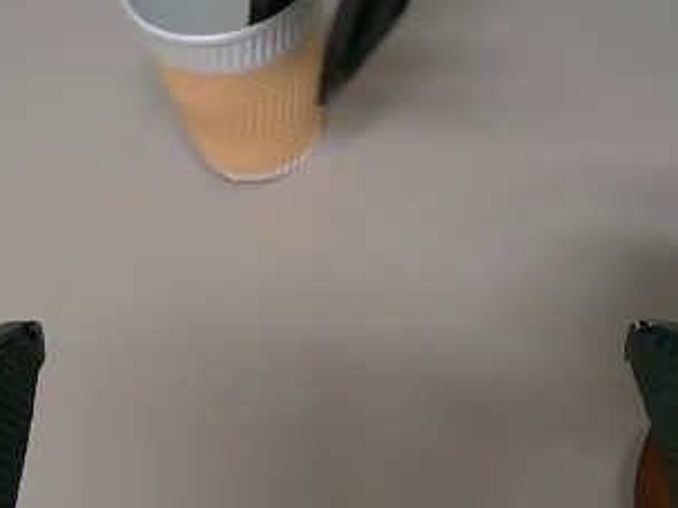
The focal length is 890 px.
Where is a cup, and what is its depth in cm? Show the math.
Location: (244, 81)
Endpoints: (164, 80), (319, 1)
Apparent size = √((319 - 164)² + (80 - 1)²) = 174 px
True size ≈ 6.1 cm
Distance from the camera = focal length × true size / apparent size = 890 × 6.1 / 174 = 31.2 cm
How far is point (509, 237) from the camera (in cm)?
29.8
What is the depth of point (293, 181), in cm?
35.2
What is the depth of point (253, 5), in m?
0.30
